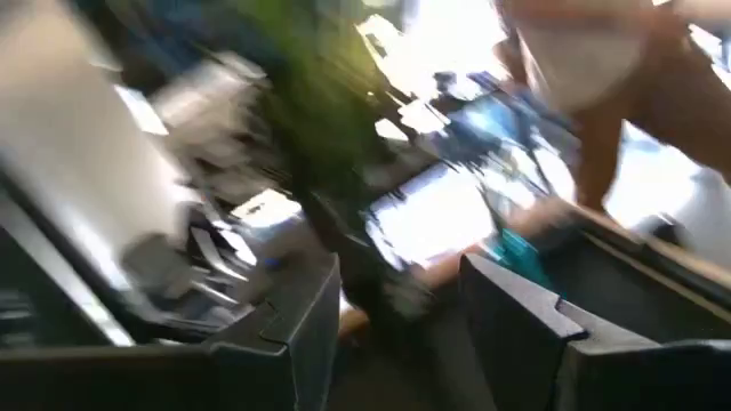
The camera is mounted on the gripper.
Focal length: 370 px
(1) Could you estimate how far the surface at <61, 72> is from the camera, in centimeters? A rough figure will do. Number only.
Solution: 264
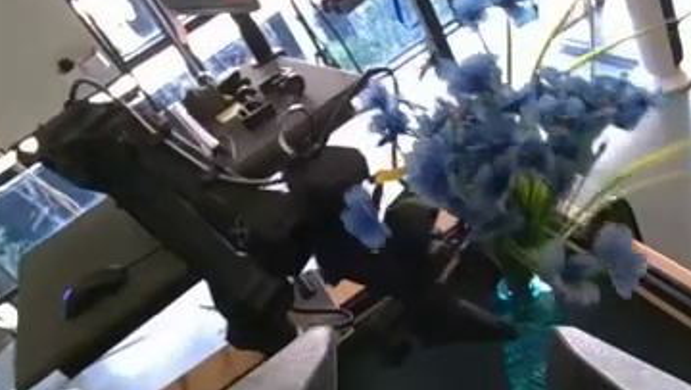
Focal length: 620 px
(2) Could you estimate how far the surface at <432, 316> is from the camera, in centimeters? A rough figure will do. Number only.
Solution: 50
